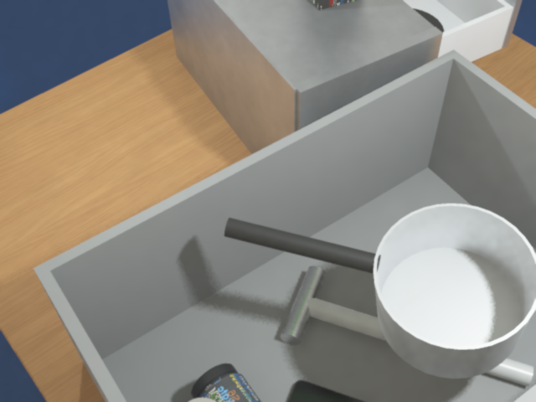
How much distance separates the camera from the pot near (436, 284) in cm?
Roughly 81.1 cm
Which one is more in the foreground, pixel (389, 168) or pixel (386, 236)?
Pixel (386, 236)
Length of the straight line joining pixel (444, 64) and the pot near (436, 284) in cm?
Roughly 29.6 cm
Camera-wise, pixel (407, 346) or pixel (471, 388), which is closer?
Pixel (407, 346)
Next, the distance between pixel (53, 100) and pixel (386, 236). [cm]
Roughly 71.0 cm
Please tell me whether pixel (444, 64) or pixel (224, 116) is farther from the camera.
Pixel (224, 116)
